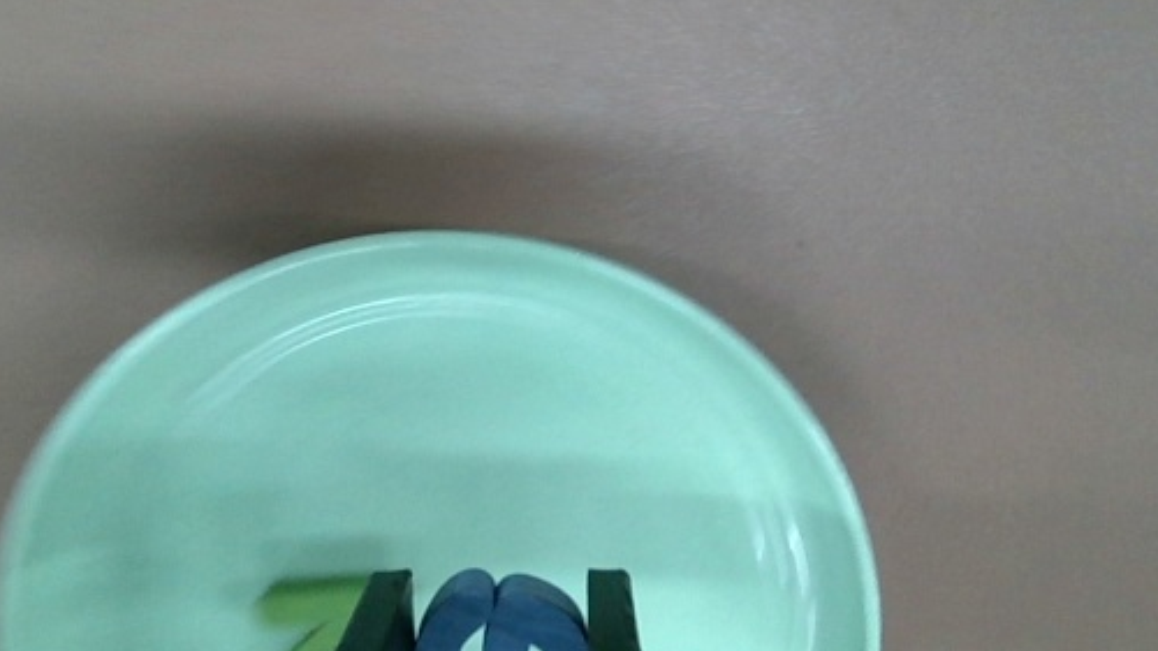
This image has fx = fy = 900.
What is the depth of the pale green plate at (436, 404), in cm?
19.3
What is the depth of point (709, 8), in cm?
20.1
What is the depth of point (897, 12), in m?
0.202
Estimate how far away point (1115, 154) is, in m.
0.208
